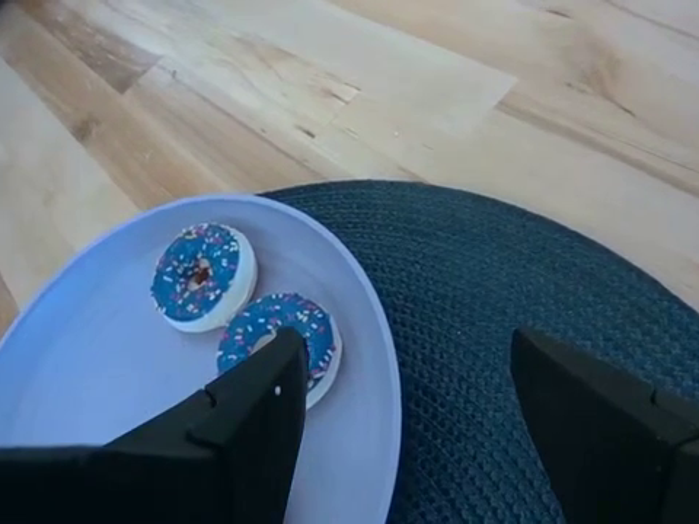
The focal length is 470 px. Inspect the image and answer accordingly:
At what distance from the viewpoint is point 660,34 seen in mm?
208

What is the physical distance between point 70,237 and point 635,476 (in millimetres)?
301

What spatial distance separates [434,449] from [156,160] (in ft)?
0.750

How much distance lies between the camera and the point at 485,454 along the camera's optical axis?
156mm

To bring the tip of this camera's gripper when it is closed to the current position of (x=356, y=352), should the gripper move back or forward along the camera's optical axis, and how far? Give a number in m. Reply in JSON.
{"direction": "forward", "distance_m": 0.066}

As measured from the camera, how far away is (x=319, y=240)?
0.623 ft

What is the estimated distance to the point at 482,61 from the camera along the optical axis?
0.774 feet

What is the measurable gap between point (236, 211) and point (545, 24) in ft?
0.584

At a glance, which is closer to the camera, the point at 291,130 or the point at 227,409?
the point at 227,409

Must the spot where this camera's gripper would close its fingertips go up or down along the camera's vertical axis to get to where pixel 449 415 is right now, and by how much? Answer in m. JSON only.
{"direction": "down", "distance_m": 0.035}

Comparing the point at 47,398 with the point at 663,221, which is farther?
the point at 47,398

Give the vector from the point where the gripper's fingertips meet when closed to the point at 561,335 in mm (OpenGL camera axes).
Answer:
(60, -7, -56)

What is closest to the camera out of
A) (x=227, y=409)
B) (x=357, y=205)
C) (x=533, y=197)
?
(x=227, y=409)

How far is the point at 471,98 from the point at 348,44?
89 mm

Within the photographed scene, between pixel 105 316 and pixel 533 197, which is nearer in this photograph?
pixel 533 197

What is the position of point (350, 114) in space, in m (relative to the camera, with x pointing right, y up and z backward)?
(0.001, 0.078, -0.250)

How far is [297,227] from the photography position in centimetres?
19.7

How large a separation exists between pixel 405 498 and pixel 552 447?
0.087 m

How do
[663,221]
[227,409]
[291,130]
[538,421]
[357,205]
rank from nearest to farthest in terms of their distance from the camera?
[227,409] < [538,421] < [663,221] < [357,205] < [291,130]

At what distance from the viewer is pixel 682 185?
175 mm

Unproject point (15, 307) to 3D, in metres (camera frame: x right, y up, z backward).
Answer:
(-0.188, -0.026, -0.271)

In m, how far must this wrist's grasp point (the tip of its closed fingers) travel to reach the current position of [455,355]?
0.071

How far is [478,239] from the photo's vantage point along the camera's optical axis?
19.0 centimetres

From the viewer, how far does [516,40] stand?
0.770 feet

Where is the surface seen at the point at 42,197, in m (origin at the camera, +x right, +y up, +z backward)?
(-0.197, 0.042, -0.309)

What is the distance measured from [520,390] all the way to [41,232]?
0.300 m

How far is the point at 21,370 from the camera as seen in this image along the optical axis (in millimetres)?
222
